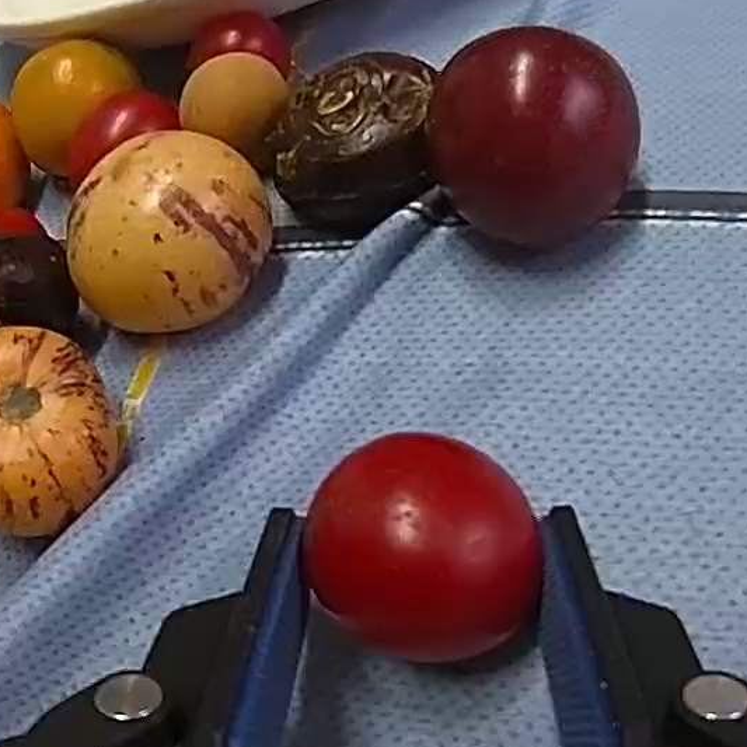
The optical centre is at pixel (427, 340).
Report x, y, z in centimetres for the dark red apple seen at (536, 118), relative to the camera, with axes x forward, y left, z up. (14.5, -2.1, 3.5)
